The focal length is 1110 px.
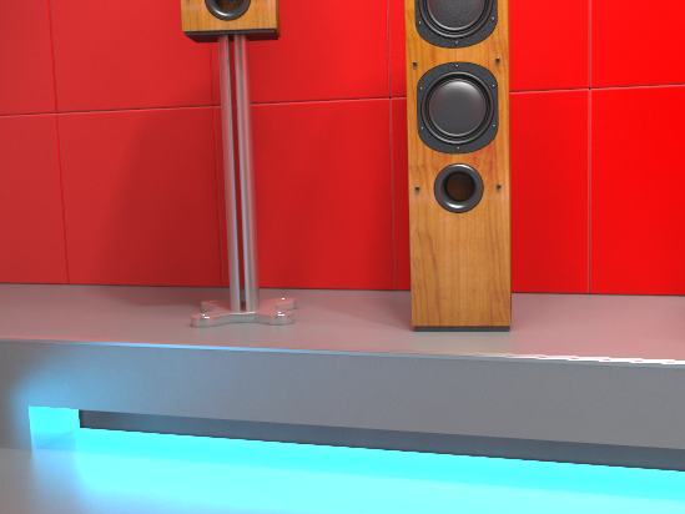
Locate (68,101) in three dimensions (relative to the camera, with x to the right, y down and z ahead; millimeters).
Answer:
(-787, -445, 3169)

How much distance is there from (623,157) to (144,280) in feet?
4.47

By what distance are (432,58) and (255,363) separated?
71 cm

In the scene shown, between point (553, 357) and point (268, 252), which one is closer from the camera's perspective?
point (553, 357)

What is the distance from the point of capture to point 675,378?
1931mm

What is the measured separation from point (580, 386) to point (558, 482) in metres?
0.22

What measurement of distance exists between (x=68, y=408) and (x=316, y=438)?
539 millimetres

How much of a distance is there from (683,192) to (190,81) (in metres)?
1.32

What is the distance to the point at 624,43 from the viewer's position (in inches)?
105

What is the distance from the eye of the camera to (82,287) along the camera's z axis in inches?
125

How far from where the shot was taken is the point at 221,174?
3.04 meters

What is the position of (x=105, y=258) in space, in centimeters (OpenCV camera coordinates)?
(-69, 1, 319)

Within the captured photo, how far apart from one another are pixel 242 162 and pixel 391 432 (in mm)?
678

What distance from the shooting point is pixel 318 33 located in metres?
2.90

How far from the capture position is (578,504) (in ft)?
6.44

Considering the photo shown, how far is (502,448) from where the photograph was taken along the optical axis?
2.25 meters

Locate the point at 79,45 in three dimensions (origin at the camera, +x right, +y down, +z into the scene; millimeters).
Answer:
(-745, -598, 3135)

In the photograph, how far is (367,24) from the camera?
2.85 m

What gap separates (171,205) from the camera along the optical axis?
3.10 metres

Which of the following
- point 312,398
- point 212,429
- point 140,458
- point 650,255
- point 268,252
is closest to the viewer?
point 312,398

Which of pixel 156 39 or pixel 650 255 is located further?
pixel 156 39

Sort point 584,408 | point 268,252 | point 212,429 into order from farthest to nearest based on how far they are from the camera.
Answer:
point 268,252, point 212,429, point 584,408

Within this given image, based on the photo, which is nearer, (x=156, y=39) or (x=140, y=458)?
(x=140, y=458)
